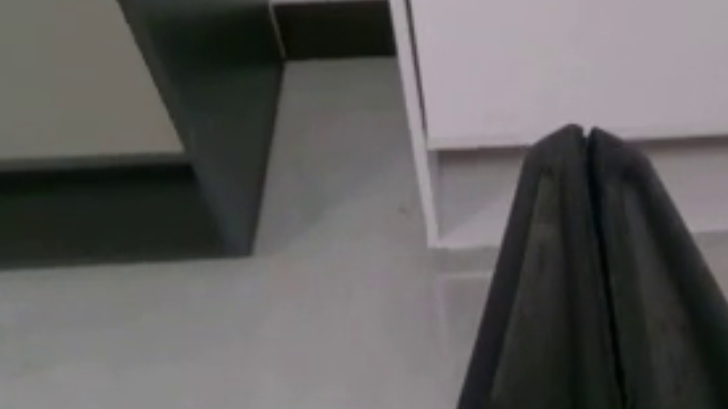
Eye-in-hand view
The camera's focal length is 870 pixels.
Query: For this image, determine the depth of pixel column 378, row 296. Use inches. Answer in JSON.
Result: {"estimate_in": 27.8}
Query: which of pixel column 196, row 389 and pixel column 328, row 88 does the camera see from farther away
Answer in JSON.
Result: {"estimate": "pixel column 328, row 88"}
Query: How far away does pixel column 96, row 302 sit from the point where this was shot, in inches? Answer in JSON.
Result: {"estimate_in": 29.1}
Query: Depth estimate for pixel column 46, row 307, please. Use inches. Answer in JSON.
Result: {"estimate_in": 29.3}
